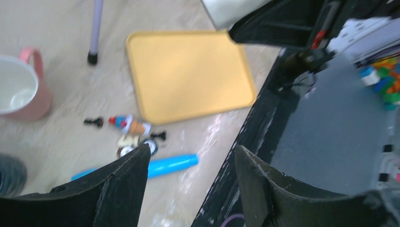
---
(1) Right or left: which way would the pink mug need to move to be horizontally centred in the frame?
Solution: Right.
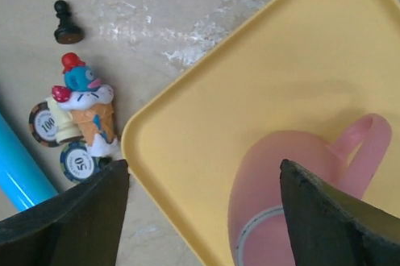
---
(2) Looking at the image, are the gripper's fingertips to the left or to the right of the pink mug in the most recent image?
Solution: Left.
